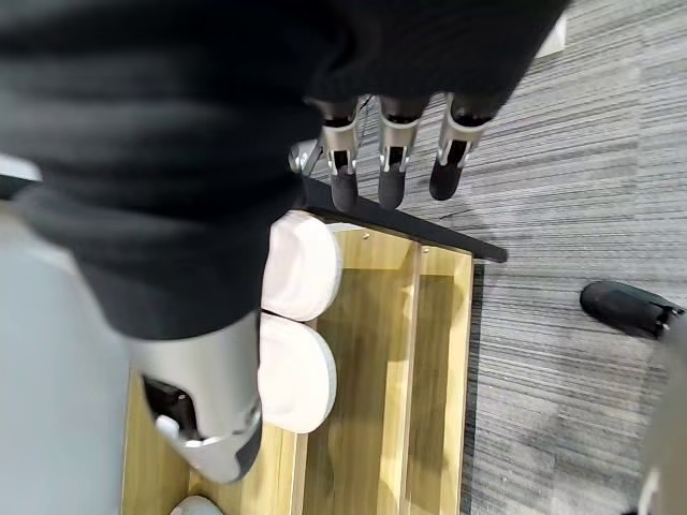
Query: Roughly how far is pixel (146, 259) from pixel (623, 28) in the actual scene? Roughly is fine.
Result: ~80 cm
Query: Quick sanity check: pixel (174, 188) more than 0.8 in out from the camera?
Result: Yes
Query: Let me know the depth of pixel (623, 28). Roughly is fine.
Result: ~53 cm
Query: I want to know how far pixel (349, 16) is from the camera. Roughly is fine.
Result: ~5 cm
